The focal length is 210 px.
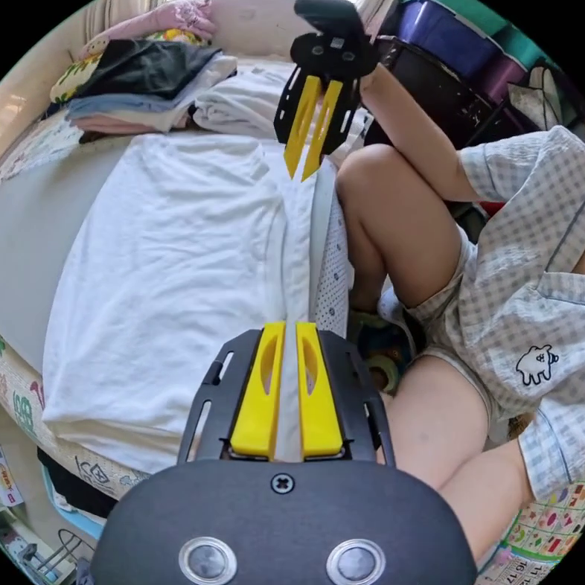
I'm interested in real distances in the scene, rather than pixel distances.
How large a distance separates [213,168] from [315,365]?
0.927 ft

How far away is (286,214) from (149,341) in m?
0.19

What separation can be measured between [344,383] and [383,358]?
0.37 meters

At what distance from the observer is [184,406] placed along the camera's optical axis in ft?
0.47

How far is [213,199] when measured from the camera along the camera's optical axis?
0.738 ft

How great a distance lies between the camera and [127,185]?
0.22 m

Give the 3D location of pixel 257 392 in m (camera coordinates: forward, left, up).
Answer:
(0.074, 0.014, -0.039)

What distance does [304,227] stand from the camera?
0.22 metres

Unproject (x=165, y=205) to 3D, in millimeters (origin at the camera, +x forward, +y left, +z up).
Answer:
(213, 150, 109)

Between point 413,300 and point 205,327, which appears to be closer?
point 205,327

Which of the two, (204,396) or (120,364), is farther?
(120,364)

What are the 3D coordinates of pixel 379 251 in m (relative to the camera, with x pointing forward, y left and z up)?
(0.307, -0.135, 0.066)

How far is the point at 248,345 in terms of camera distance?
9.8cm

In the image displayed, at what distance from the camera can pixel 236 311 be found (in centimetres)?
18.1

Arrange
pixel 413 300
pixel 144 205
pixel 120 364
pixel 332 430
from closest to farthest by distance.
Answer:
pixel 332 430 → pixel 120 364 → pixel 144 205 → pixel 413 300

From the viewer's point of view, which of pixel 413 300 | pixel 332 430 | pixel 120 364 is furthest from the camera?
pixel 413 300

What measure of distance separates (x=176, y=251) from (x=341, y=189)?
223 millimetres

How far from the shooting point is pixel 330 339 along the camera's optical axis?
10.3cm

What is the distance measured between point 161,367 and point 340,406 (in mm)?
157

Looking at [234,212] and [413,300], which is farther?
[413,300]

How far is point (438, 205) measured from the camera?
9.28 inches

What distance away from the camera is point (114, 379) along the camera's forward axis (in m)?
0.14

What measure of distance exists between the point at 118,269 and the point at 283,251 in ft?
0.58
